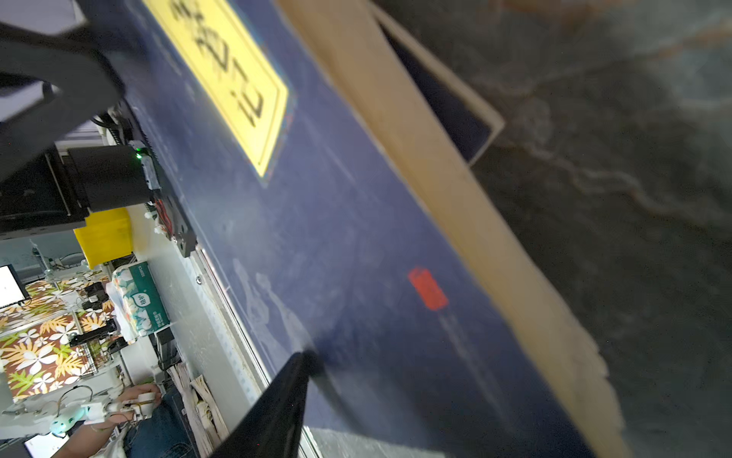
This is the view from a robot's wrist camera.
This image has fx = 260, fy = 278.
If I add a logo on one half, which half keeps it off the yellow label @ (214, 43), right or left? Right.
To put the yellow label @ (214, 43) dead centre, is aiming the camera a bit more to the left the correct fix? Yes.
